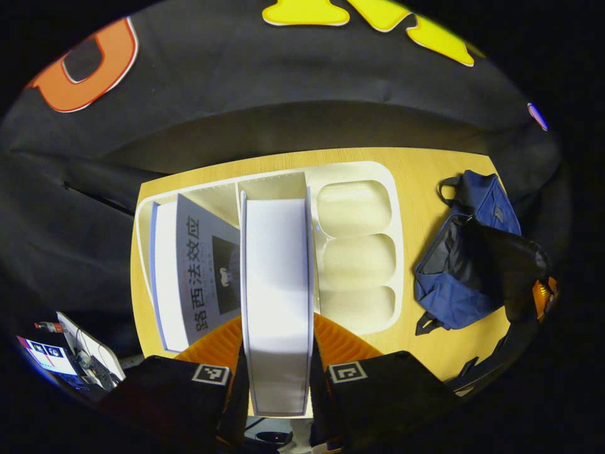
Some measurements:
Prompt: Find the depth of the spot at pixel 434,197.
A. 79 cm B. 24 cm C. 43 cm
Response: C.

Prompt: Please tell me the depth of the spot at pixel 159,135 as seen from the camera.
A. 45 cm B. 24 cm
Response: B.

Prompt: how far away is the spot at pixel 247,262 from the camera in this shot
A. 6 cm B. 3 cm C. 11 cm D. 2 cm
Response: C.

Prompt: Does the spot at pixel 163,261 sit beyond the 7 cm mark from the camera?
A. No B. Yes
Response: B.

